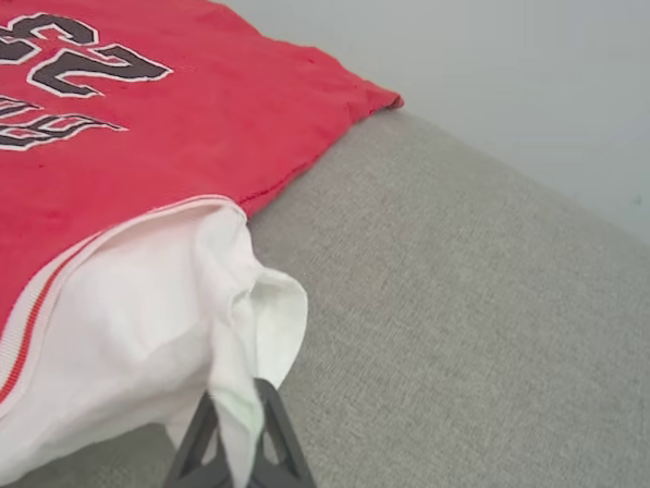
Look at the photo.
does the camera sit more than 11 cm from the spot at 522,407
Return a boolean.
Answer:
true
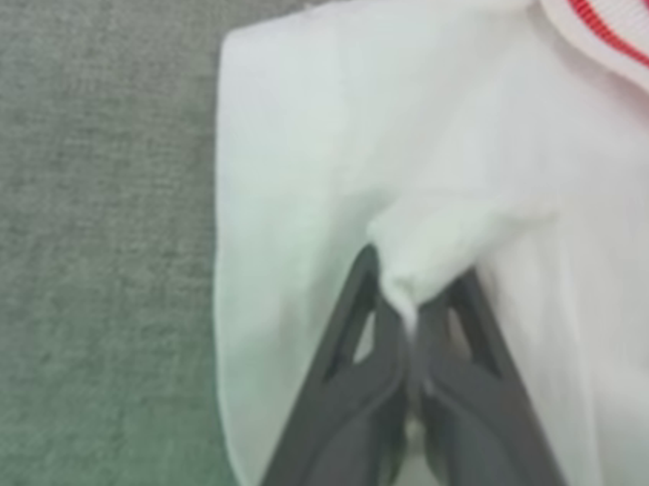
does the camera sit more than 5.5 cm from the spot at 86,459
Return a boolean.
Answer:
true
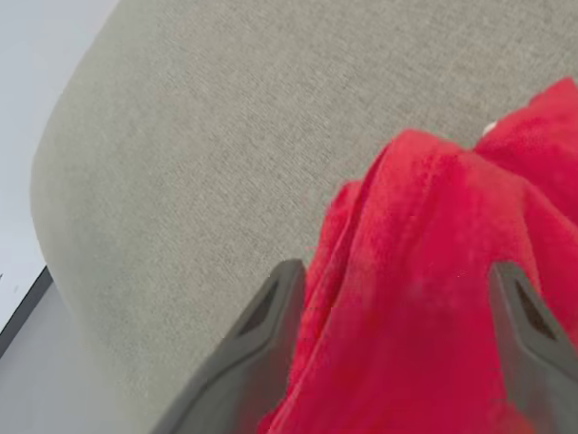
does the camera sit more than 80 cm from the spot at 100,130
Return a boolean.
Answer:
false
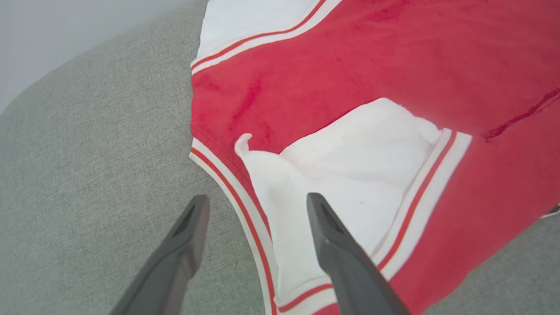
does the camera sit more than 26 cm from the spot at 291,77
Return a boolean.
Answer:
false
